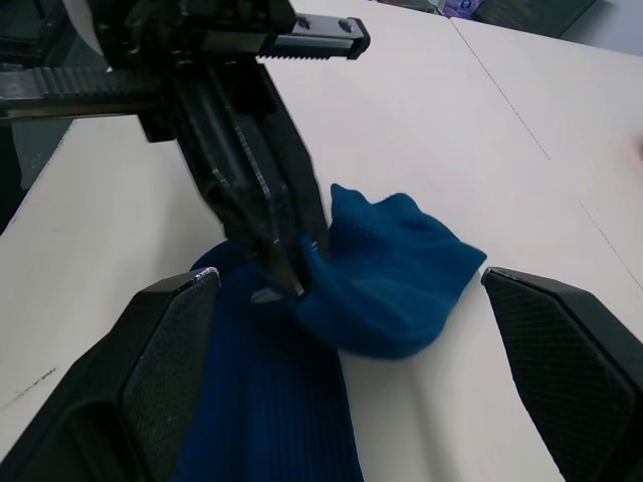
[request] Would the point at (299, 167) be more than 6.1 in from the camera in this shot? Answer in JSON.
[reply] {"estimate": false}
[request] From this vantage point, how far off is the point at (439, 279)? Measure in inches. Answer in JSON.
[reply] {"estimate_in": 8.3}
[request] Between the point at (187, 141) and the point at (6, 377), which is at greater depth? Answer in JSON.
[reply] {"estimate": "point at (6, 377)"}
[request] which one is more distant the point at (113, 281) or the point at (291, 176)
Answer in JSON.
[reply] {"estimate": "point at (113, 281)"}
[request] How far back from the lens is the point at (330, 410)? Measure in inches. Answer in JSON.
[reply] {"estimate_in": 6.3}
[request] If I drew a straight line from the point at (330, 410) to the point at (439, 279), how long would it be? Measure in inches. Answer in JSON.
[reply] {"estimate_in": 3.6}
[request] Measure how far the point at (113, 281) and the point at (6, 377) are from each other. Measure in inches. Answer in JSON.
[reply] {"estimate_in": 2.1}
